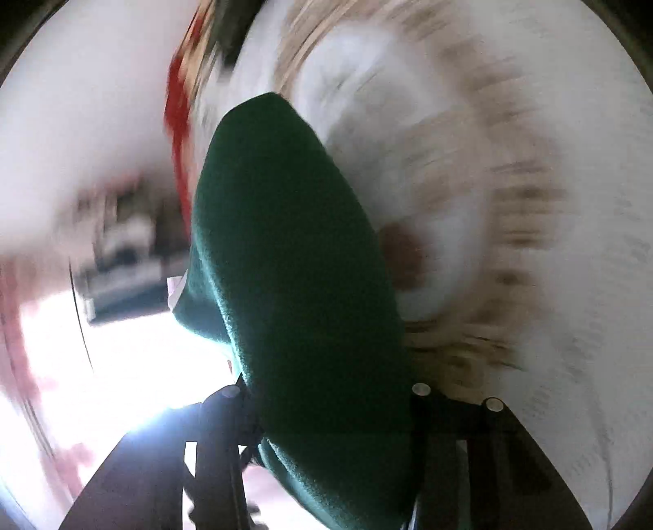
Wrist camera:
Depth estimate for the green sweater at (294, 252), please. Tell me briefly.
Looking through the camera, the green sweater at (294, 252) is about 9 centimeters away.
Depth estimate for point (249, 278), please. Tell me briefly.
Looking through the camera, point (249, 278) is about 9 centimeters away.
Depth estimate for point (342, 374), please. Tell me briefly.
Looking through the camera, point (342, 374) is about 8 centimeters away.
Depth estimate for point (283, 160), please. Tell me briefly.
Looking through the camera, point (283, 160) is about 9 centimeters away.
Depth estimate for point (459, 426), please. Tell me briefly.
Looking through the camera, point (459, 426) is about 6 centimeters away.
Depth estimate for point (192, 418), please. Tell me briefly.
Looking through the camera, point (192, 418) is about 7 centimeters away.
